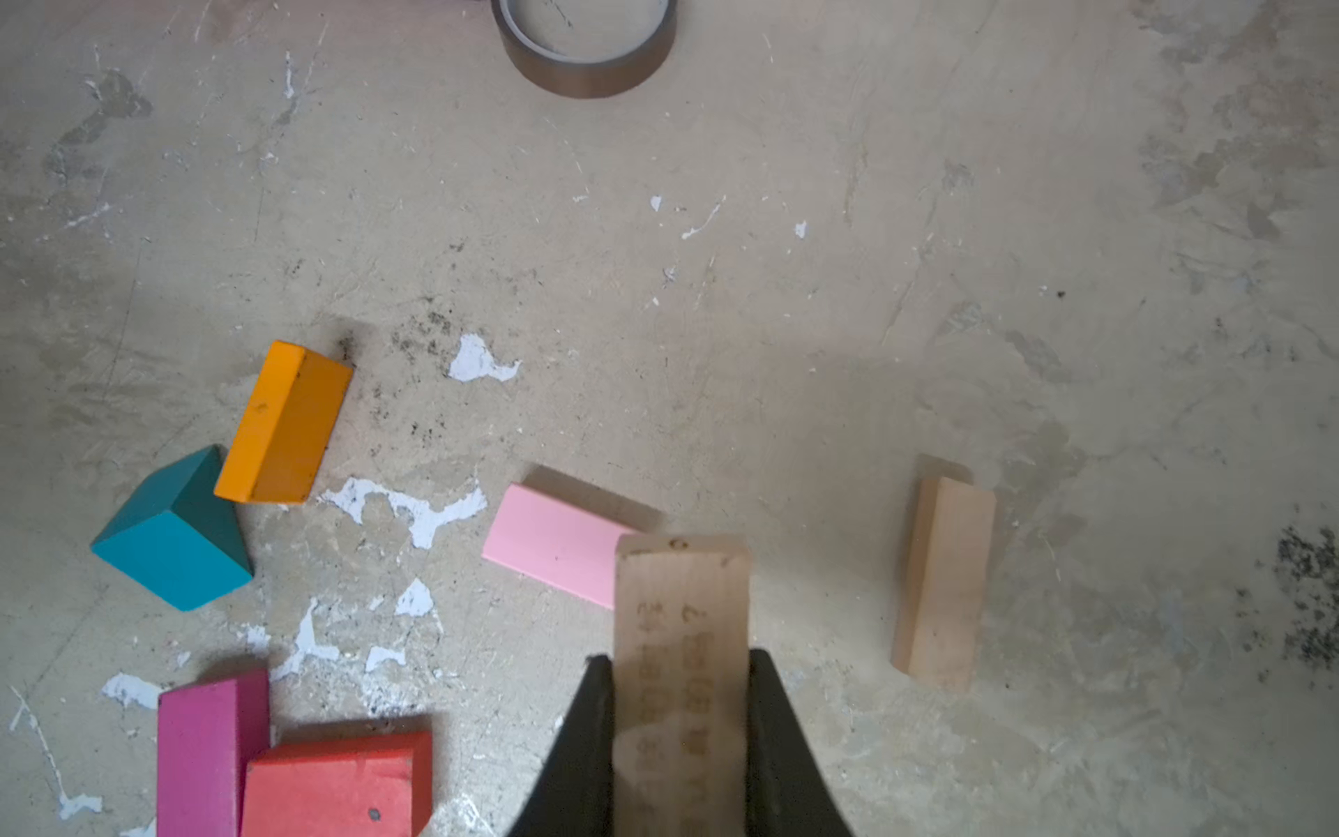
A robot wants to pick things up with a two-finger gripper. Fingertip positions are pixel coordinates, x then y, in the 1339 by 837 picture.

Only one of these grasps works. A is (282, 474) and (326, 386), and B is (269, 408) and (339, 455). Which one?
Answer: B

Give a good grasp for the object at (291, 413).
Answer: [[273, 537], [341, 332]]

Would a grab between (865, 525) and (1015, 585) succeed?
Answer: Yes

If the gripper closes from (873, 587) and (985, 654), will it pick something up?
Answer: Yes

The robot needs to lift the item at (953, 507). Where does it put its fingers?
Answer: [[882, 561], [991, 596]]

